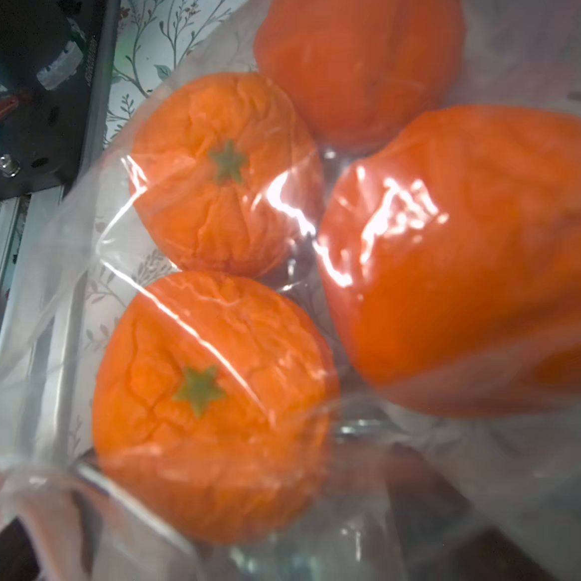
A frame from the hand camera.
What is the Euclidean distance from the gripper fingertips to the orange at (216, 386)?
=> about 1.0 inches
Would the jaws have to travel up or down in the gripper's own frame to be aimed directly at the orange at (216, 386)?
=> up
